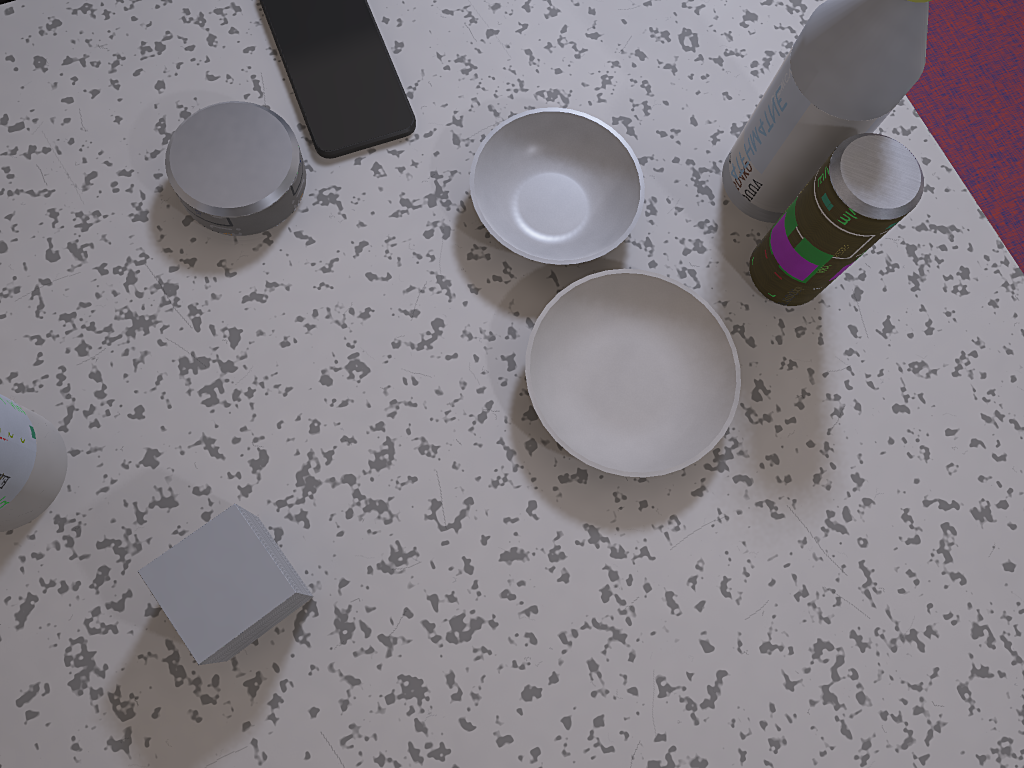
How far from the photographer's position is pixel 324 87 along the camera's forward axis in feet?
1.90

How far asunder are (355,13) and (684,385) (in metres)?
0.36

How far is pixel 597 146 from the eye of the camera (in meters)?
0.57

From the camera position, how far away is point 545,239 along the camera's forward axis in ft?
1.85

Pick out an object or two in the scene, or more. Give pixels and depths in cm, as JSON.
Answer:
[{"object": "bowl", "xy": [557, 186], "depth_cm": 57.7}, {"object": "can", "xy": [236, 168], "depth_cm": 52.8}]

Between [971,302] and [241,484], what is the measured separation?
0.51m

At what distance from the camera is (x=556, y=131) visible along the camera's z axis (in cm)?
57.4

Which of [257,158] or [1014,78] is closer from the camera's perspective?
[257,158]

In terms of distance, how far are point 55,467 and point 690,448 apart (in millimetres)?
381

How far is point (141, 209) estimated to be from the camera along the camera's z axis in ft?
1.81

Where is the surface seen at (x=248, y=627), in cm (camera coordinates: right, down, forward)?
(-13.6, 12.6, 42.8)

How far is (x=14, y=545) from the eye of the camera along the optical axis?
486mm

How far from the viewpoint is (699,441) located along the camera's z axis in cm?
51.5

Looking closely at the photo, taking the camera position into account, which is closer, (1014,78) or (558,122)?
(558,122)

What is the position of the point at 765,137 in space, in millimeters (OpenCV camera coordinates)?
(160, -155, 520)

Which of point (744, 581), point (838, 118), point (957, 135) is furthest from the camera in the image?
point (957, 135)

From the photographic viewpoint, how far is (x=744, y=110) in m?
0.61

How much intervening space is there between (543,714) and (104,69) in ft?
1.72
